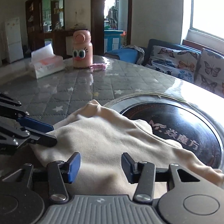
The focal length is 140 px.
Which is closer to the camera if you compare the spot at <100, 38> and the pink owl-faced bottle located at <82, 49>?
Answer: The pink owl-faced bottle located at <82, 49>, it seems.
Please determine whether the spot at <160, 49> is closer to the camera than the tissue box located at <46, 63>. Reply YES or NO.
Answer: NO
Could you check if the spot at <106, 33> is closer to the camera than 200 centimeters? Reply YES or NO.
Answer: NO
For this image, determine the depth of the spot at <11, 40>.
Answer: The spot at <11, 40> sits about 312.7 centimeters away.
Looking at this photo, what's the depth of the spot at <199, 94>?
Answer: The camera is 42.6 centimeters from the spot at <199, 94>.
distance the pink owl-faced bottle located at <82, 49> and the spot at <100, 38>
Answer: I get 243.7 centimeters.
